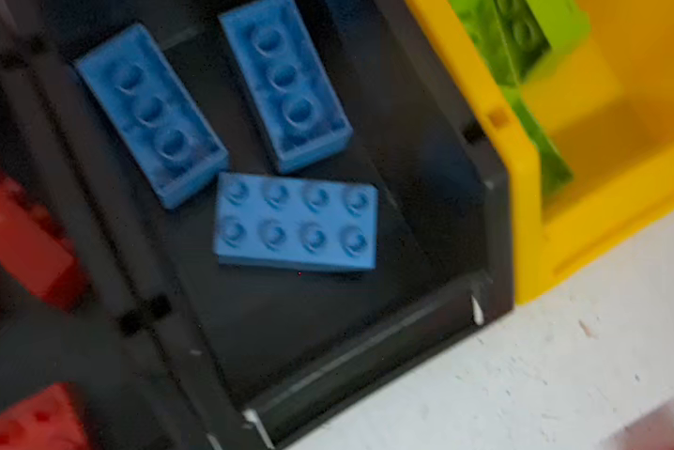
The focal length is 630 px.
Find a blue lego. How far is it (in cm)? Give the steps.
Pixel: (293, 224)
Edges: (216, 217), (375, 230)
Apparent span = √((375 - 216)² + (230 - 217)²) = 160 px
True span ≈ 6.4 cm
Distance = focal length × true span / apparent span = 630 × 6.4 / 160 = 25.2 cm
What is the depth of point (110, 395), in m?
0.256
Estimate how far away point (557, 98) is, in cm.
29.0
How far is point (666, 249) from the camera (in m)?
0.281
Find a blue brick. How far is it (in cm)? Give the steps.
Pixel: (180, 153)
Edges: (108, 41), (201, 187)
Apparent span = √((201 - 108)² + (187 - 41)²) = 173 px
True span ≈ 6.9 cm
Distance = focal length × true span / apparent span = 630 × 6.9 / 173 = 25.1 cm
